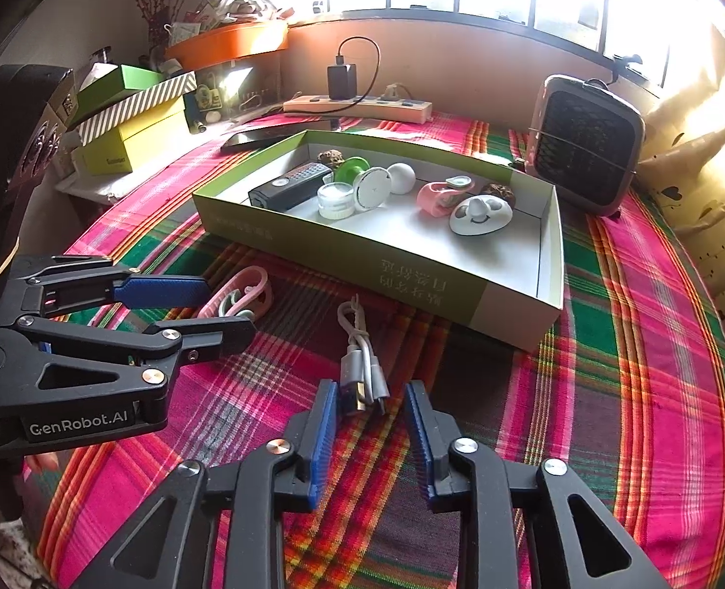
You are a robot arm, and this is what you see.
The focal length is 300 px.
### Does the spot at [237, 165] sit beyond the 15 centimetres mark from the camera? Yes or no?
yes

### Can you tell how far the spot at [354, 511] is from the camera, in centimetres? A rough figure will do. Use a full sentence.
The estimated depth of the spot at [354, 511] from the camera is 9 centimetres.

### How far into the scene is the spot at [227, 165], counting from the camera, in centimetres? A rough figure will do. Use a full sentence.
The spot at [227, 165] has a depth from the camera of 31 centimetres.

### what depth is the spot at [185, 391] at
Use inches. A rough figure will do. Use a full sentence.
In this image, the depth of the spot at [185, 391] is roughly 5 inches.

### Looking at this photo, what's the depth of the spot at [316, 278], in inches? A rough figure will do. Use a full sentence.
The camera is separated from the spot at [316, 278] by 7 inches.

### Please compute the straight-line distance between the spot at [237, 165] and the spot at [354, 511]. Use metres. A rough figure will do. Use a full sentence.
The distance separating the spot at [237, 165] and the spot at [354, 511] is roughly 0.25 metres.

